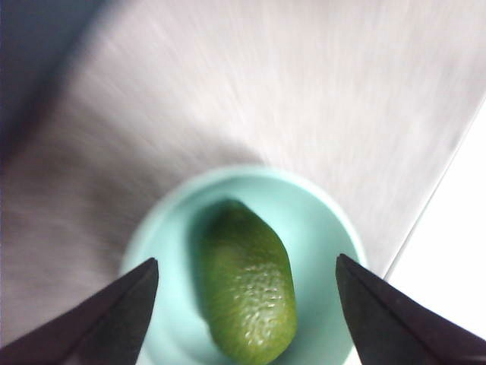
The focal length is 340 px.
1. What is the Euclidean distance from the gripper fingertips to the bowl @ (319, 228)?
Distance is 8.5 cm.
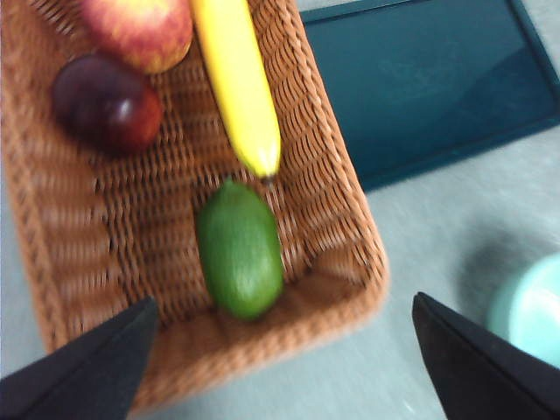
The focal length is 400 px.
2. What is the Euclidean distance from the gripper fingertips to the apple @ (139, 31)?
Distance is 20.2 cm.
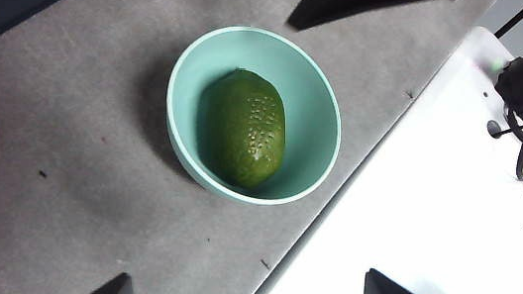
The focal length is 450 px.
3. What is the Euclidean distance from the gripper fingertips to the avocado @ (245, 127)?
Distance is 17.1 cm.
